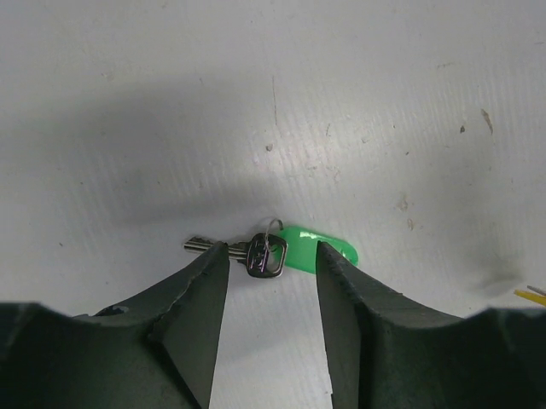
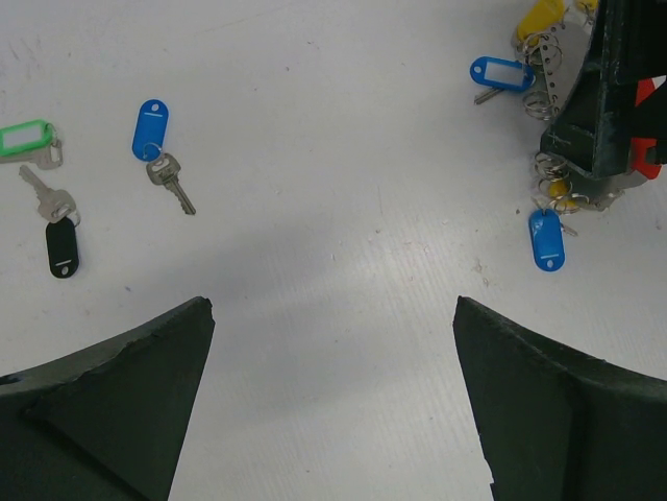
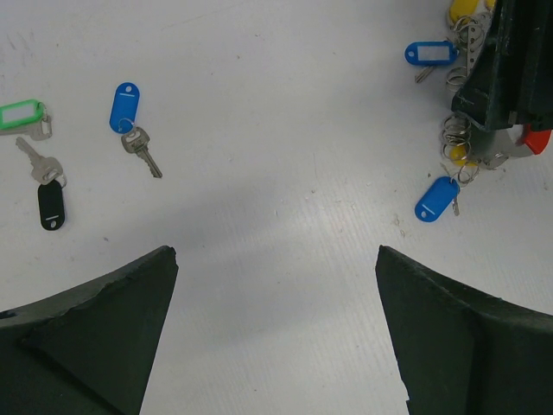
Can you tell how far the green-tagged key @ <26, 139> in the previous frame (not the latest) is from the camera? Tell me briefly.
About 30.7 centimeters.
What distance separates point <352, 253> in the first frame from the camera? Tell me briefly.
Close to 18.4 centimeters.
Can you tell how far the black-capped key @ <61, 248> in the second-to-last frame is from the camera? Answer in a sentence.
That's 30.1 centimeters.
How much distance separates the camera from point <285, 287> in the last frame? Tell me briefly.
Approximately 30.8 centimeters.
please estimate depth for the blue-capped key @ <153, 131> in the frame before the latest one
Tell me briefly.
31.2 centimeters, roughly.
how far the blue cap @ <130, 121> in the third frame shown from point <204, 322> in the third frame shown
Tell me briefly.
Around 19.6 centimeters, point to point.
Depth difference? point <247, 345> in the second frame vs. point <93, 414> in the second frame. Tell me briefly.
Around 23.2 centimeters deeper.
